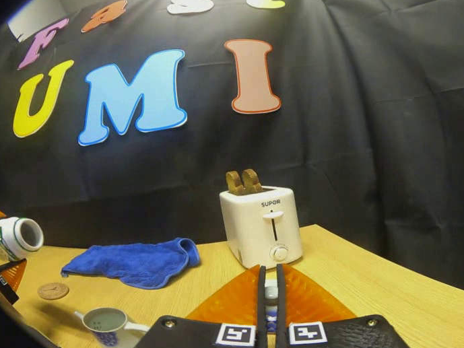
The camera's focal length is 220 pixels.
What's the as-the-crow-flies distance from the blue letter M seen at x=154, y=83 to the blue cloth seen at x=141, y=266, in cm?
56.6 cm
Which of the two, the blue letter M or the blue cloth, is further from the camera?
the blue letter M
